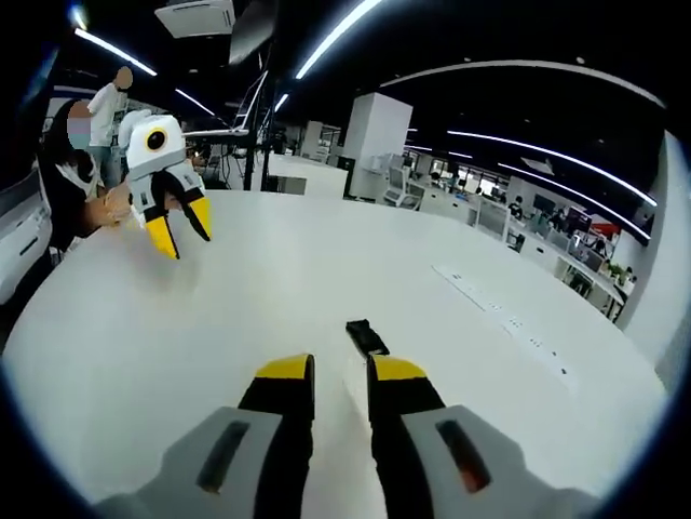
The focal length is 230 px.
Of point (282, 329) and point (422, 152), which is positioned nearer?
point (282, 329)

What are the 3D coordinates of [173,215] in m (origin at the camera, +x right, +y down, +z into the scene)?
(-0.325, -0.081, 0.337)

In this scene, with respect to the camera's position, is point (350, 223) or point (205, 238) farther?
point (350, 223)

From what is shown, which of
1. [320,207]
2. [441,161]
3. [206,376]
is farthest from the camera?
[441,161]

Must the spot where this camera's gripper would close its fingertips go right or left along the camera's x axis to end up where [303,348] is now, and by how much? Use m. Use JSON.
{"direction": "left", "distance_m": 0.043}

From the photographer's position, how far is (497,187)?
4.325 metres

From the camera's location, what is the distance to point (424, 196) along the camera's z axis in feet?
9.711

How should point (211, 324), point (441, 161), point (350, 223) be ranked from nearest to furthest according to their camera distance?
point (211, 324) < point (350, 223) < point (441, 161)

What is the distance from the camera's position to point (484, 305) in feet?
0.923

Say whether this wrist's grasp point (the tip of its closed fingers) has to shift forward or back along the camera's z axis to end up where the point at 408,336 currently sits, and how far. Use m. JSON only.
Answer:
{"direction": "forward", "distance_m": 0.075}

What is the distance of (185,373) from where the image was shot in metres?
0.113

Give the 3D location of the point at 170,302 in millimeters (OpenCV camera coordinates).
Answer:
(-163, 41, 164)

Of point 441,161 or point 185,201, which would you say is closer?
point 185,201

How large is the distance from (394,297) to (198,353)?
0.211 m

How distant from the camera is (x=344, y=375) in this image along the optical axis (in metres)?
0.151

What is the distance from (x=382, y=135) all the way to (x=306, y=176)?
314.0cm

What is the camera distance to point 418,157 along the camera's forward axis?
17.120ft

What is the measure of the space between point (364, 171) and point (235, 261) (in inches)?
181.52

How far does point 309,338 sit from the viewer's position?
177 millimetres

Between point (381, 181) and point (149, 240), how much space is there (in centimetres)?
419.2

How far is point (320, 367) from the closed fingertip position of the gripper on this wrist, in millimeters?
46

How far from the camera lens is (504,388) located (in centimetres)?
14.8

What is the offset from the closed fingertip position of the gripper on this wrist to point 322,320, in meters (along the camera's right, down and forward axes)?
(-0.032, 0.001, 0.074)

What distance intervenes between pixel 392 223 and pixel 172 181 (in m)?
0.502

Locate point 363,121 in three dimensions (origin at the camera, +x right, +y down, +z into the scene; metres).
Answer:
(0.397, -2.906, 4.209)

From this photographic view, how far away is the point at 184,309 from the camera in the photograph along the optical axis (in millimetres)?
163

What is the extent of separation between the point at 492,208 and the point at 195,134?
2427mm
